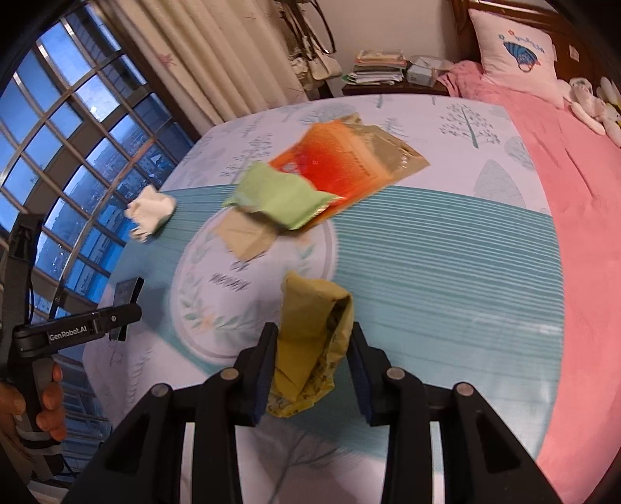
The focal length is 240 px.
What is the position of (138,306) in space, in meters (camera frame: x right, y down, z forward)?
(-0.164, 0.038, 0.179)

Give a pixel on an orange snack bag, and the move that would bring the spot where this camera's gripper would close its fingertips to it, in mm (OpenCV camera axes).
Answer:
(346, 163), offset (33, -139, 91)

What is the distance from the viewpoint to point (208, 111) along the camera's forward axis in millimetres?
554

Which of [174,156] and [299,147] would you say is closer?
[299,147]

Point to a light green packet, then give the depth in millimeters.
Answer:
(280, 198), 184 millimeters

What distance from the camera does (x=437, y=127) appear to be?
0.777 feet

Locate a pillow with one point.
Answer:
[516, 50]

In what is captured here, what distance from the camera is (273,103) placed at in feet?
2.221

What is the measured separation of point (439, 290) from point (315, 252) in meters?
0.108

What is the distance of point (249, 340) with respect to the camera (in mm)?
188

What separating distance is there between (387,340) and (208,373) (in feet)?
0.514

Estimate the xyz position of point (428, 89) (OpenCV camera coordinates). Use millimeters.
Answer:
(426, -644, 609)

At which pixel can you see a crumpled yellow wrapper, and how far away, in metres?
[311, 337], 0.111 metres

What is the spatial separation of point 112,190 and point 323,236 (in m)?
0.732

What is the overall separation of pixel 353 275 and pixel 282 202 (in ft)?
0.262

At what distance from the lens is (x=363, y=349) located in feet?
0.301

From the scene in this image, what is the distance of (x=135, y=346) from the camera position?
237 mm

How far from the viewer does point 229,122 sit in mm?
473

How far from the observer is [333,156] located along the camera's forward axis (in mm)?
223

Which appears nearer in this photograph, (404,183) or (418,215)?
(418,215)

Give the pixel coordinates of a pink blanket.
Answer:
(575,194)

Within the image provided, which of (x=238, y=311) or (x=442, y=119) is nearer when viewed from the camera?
(x=238, y=311)
